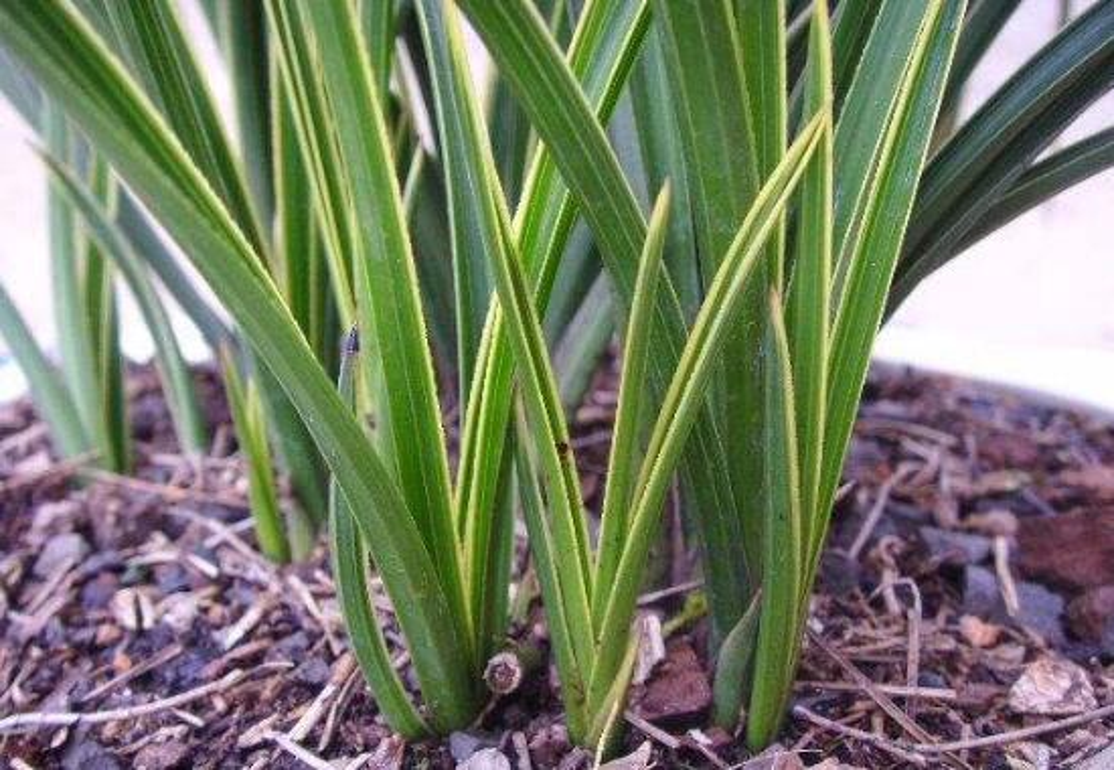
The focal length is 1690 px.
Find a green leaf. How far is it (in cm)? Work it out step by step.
Position in the image: (693, 396)
Edge pixels: (588, 691), (819, 116)
Size in the image = √((819 − 588)² + (691 − 116)²) = 620 px
Physical size ≈ 10.2 cm
Depth = focal length × physical size / size in the image = 1690 × 10.2 / 620 = 27.8 cm
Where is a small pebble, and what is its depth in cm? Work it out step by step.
Position in the image: (1052, 689)
Edge pixels: (1009, 689), (1092, 689)
Size in the image = 1092 − 1009 = 83 px
Physical size ≈ 1.7 cm
Depth = focal length × physical size / size in the image = 1690 × 1.7 / 83 = 34.6 cm
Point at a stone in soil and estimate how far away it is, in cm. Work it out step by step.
Position in the image: (1027, 598)
Edge pixels: (965, 584), (1062, 625)
Size in the image = √((1062 − 965)² + (625 − 584)²) = 105 px
Physical size ≈ 2.4 cm
Depth = focal length × physical size / size in the image = 1690 × 2.4 / 105 = 38.6 cm
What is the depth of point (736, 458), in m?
0.306
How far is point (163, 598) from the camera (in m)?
0.395
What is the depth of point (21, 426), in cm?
50.2
